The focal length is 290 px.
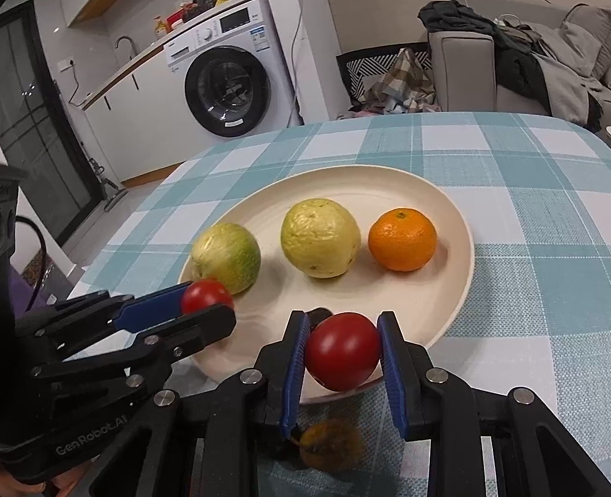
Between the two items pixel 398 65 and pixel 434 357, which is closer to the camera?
pixel 434 357

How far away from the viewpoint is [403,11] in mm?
1099

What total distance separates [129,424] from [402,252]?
0.491 feet

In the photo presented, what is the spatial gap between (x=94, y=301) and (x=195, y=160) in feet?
1.306

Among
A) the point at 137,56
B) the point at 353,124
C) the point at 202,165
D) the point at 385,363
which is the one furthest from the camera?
the point at 137,56

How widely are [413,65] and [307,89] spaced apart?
61.9cm

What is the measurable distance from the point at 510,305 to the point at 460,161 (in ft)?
0.561

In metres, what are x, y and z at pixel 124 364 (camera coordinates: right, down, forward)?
(-0.074, 0.045, 0.093)

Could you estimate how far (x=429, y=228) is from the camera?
0.154m

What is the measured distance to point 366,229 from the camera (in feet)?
0.685

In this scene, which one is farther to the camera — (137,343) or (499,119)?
(499,119)

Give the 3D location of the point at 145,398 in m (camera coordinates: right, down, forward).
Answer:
(-0.059, 0.052, 0.082)

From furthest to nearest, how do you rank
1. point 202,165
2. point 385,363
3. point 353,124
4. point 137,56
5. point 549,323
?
point 137,56 → point 202,165 → point 353,124 → point 549,323 → point 385,363

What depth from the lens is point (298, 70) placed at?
109.5 cm

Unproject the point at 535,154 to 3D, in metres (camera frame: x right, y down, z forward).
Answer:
(0.240, -0.103, 0.225)

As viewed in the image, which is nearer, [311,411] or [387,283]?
[311,411]

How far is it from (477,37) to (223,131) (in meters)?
1.169

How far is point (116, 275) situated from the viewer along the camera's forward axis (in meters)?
0.290

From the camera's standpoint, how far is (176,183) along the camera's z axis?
1.409 ft

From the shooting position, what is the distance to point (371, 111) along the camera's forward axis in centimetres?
141.3

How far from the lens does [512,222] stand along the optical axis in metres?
0.175

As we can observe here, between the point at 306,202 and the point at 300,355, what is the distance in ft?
0.326

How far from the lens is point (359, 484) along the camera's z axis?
9.7 centimetres
